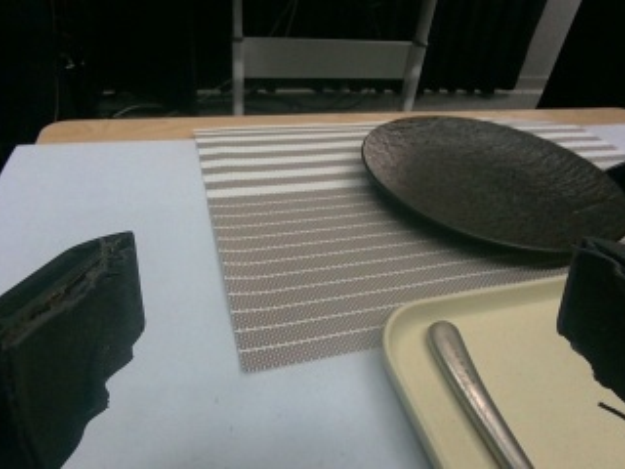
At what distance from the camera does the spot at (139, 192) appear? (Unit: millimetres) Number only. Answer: 308
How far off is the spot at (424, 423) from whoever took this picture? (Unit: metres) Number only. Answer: 0.174
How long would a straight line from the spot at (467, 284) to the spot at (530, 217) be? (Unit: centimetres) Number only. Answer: 9.4
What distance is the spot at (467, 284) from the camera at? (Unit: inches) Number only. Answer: 10.3
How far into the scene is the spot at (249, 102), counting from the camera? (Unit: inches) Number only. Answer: 81.8
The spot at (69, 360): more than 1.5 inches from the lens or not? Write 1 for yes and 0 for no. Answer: 1
